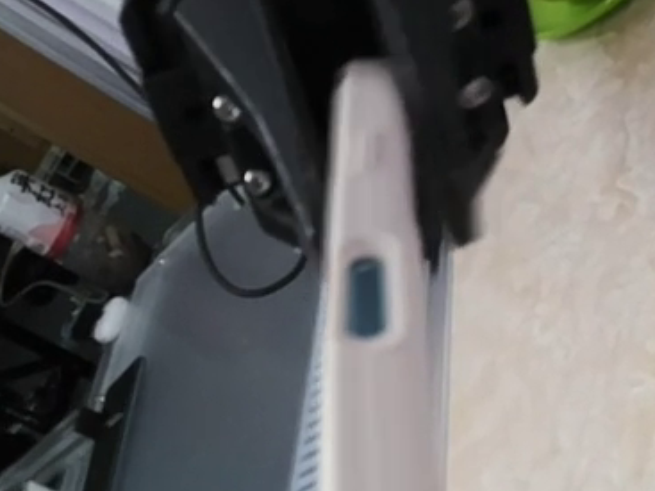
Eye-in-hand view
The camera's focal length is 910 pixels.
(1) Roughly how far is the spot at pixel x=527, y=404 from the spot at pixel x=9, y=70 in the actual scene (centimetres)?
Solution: approx. 152.6 centimetres
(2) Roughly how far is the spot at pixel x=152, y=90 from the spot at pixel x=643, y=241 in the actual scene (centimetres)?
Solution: approx. 23.6 centimetres
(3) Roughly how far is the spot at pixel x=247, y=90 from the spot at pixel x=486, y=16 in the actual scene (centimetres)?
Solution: approx. 8.2 centimetres
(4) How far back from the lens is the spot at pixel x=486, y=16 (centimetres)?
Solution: approx. 23.2 centimetres
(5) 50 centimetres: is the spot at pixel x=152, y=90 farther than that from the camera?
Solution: no
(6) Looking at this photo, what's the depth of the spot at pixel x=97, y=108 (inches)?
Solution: approx. 69.0 inches
